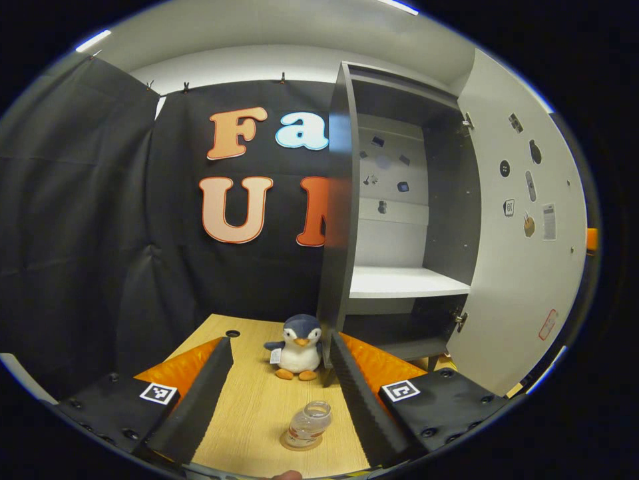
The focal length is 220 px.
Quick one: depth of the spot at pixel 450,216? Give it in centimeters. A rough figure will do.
58 cm

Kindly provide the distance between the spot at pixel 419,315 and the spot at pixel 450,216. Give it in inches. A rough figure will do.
16 in

